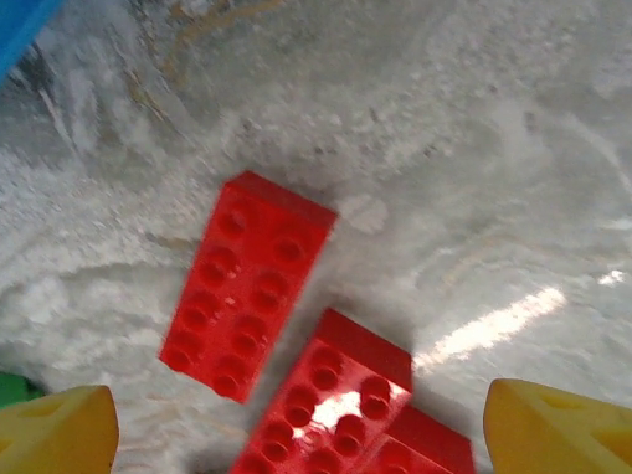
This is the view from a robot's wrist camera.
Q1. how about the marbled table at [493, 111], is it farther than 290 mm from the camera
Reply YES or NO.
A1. NO.

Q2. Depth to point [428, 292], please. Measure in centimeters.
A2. 14.7

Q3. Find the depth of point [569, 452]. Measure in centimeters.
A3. 6.9

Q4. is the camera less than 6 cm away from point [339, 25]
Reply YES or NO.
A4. NO.

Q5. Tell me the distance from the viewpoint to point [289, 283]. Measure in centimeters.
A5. 13.6

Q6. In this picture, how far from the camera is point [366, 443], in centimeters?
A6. 14.2

